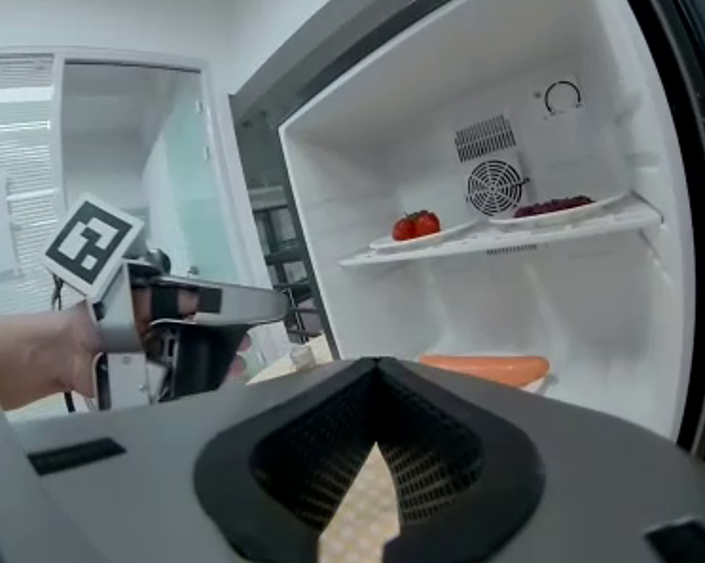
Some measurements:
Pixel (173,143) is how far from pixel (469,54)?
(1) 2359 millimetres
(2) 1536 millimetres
1
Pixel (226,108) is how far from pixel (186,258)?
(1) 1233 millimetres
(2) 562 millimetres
1
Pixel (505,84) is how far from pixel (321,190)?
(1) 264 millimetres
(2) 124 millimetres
1
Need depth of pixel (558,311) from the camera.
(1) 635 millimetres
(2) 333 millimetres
2
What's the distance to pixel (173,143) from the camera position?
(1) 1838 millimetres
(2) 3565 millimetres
1
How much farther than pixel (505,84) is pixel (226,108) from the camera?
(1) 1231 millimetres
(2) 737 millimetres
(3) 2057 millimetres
1
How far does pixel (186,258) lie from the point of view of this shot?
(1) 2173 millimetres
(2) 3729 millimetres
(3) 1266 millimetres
1
